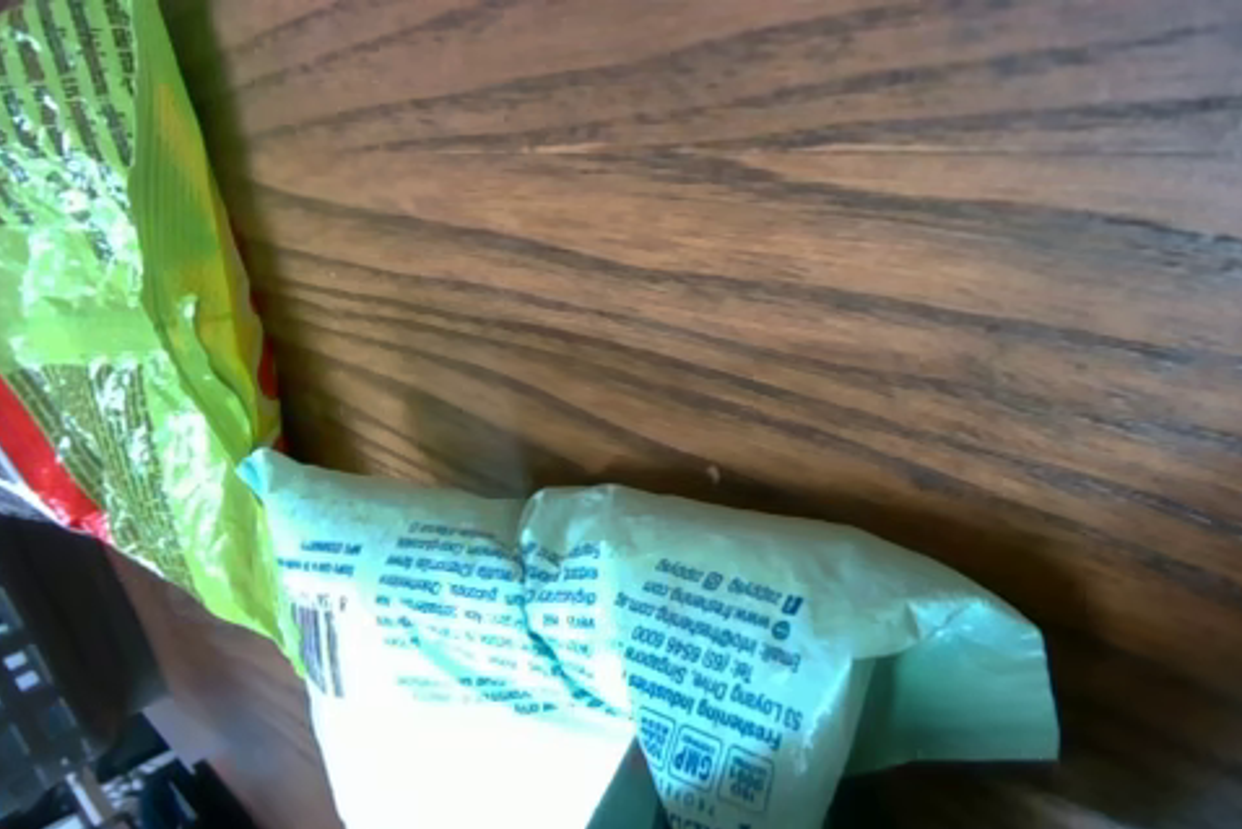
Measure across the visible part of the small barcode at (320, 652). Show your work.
Actual size ≈ 1.3 cm
Opposite edges: (310, 605), (330, 694)
Size in the image = √((330 - 310)² + (694 - 605)²) = 91 px
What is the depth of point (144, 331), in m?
0.17
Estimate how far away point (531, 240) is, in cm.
10.8
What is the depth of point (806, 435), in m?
0.09
